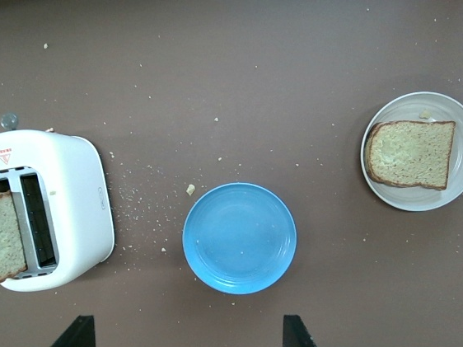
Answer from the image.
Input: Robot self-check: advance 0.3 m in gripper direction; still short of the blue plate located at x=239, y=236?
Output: yes
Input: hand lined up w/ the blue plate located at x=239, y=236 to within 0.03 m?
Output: no
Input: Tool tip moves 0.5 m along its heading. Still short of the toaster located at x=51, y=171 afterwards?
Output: no
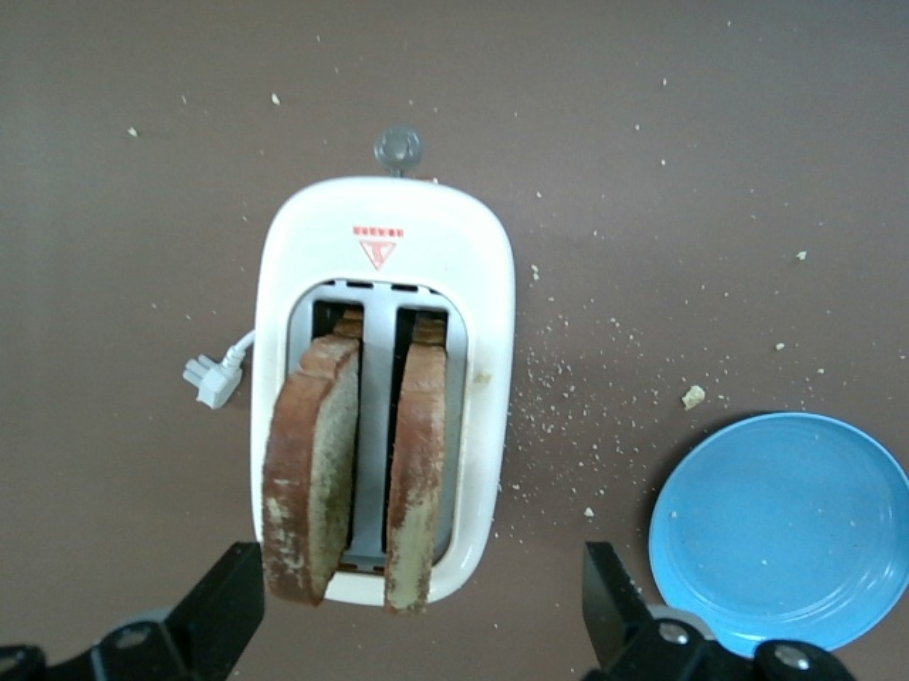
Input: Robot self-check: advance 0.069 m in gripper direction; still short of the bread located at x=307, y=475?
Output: no
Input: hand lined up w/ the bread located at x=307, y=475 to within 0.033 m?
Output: no
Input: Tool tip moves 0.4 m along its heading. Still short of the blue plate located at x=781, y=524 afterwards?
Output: no
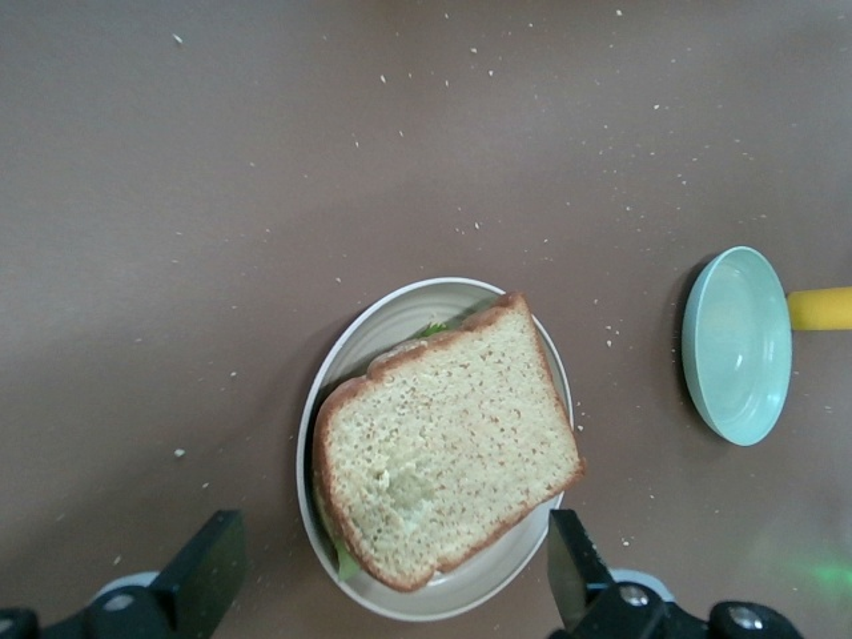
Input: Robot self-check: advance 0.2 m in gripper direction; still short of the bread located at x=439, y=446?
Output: no
